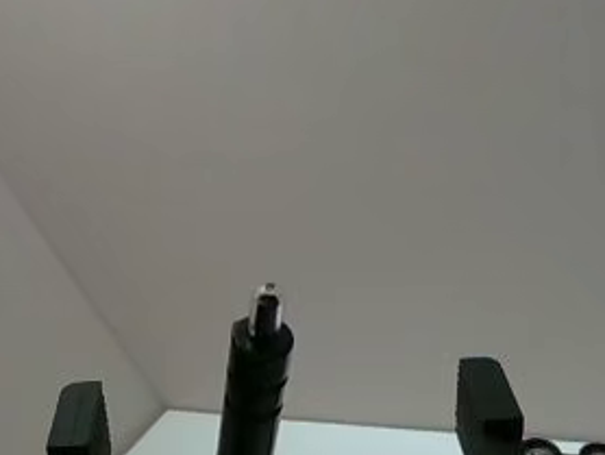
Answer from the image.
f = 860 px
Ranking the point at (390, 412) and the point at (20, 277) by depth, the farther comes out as the point at (20, 277).
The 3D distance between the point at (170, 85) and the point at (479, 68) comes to 26.4 cm.
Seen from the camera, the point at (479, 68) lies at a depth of 47.7 cm.
